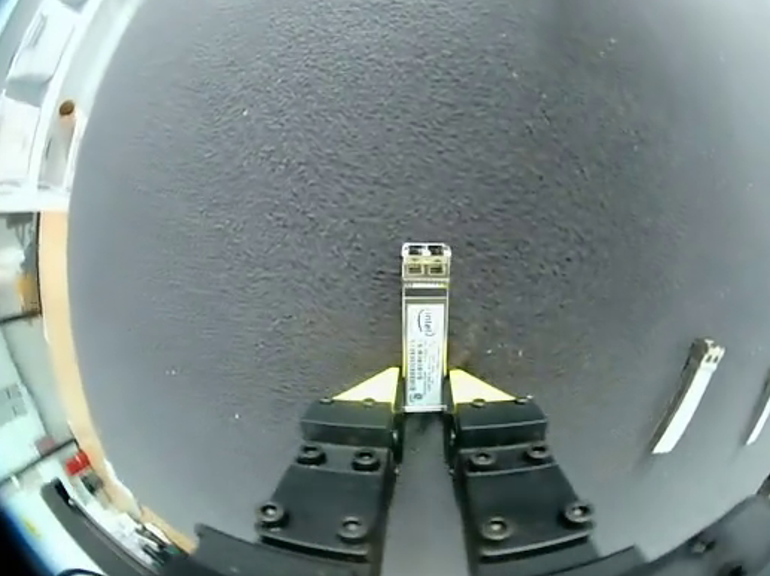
### Measured side to side, is the silver rectangular metal optical module @ (x=426, y=262) larger than 0.03 meters?
no

### Camera-to-silver rectangular metal optical module @ (x=426, y=262) range? A rough figure will do.
The silver rectangular metal optical module @ (x=426, y=262) has a depth from the camera of 0.09 meters.

